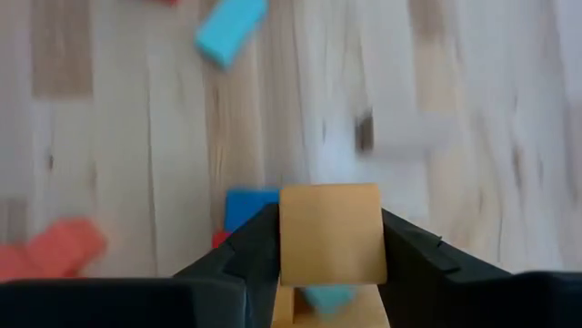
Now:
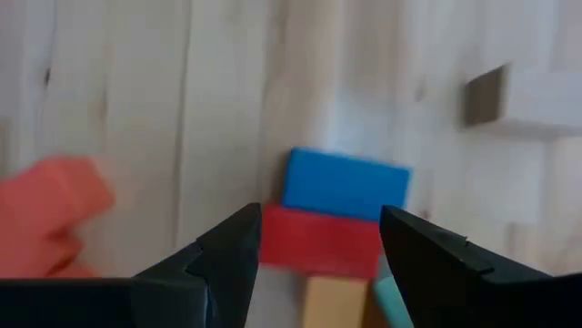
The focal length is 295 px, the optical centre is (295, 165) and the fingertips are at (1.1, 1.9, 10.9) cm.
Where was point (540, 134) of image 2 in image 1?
[415, 153]
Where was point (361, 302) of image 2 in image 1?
[293, 300]
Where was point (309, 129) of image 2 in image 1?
[245, 172]
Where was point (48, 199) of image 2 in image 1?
[59, 252]
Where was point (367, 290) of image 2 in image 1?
[295, 291]
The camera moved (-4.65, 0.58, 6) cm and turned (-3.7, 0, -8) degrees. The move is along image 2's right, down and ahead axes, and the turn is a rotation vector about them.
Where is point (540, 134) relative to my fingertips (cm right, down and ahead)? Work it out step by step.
Same point in image 1: (415, 153)
Lens distortion: small
Without the rotation = (415, 153) rotated by (3.7, 0, 8) degrees = (417, 151)
Parallax in x = 417 - 540 = -123 px
Pixels from centre = 417 - 295 = 122 px
Depth = (focal length * move right - pixels from centre * move ahead) / parallax = (295 * (-4.65) - 122 * 6) / (-123) = (-1371.75 - 732) / (-123) = -2103.75 / (-123) = 17.1 cm
Right of the camera ≈ 14.4 cm
Down from the camera ≈ -1.8 cm
From the fingertips = (right, down, depth) - fingertips = (14.4, -1.8, 17.1) - (1.1, 1.9, 10.9) = (13.3, -3.7, 6.2) cm
Between the fingers? no
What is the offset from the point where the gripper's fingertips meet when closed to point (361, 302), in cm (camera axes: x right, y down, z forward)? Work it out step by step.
Same point in image 1: (293, 300)
Lens distortion: small
Without the rotation = (293, 300) rotated by (3.7, 0, 8) degrees = (276, 276)
Parallax in x = 276 - 361 = -85 px
Pixels from centre = 276 - 295 = -19 px
Depth = (focal length * move right - pixels from centre * move ahead) / parallax = (295 * (-4.65) - (-19) * 6) / (-85) = (-1371.75 - (-114)) / (-85) = -1257.75 / (-85) = 14.8 cm
Right of the camera = (x - centre x) * depth / focal length = (361 - 295) * 14.8 / 295 = 3.3 cm
Down from the camera = (y - centre y) * depth / focal length = (302 - 165) * 14.8 / 295 = 6.9 cm
From the fingertips = (right, down, depth) - fingertips = (3.3, 6.9, 14.8) - (1.1, 1.9, 10.9) = (2.2, 5.0, 3.9) cm
Between the fingers? no
